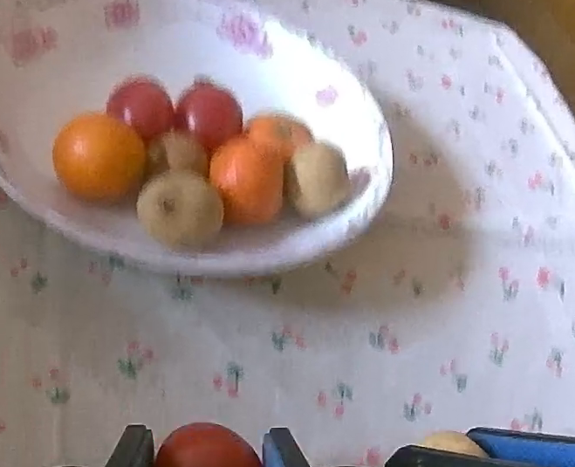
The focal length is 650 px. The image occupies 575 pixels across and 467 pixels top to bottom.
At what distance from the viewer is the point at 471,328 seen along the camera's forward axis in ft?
0.944

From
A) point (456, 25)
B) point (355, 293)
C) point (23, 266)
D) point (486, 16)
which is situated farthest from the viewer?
point (486, 16)

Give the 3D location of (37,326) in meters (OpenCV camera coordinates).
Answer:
(-0.088, 0.032, 0.217)

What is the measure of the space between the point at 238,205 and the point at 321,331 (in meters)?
0.060

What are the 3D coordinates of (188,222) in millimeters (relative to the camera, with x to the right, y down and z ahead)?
(-35, -4, 234)

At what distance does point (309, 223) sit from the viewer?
10.66 inches

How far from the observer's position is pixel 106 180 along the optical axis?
23.7 cm

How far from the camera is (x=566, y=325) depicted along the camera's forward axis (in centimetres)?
31.2

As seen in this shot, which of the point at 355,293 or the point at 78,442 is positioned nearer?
the point at 78,442

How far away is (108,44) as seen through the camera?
1.018 feet

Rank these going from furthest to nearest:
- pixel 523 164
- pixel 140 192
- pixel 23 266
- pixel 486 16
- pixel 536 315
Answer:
pixel 486 16, pixel 523 164, pixel 536 315, pixel 140 192, pixel 23 266

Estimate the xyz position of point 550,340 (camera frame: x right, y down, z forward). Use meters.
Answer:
(0.130, 0.050, 0.301)

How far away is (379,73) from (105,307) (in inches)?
9.60

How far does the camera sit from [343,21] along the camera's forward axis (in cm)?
42.7

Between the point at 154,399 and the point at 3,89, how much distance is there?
147 millimetres

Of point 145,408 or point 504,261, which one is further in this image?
point 504,261

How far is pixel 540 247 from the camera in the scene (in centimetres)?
34.0

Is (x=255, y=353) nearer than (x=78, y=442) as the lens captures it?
No

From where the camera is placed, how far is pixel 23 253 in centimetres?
23.3

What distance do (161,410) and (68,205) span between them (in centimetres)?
8.5

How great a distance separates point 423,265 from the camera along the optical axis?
302mm

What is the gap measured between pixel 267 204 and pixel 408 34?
0.820 ft

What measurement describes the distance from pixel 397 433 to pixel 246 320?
73mm
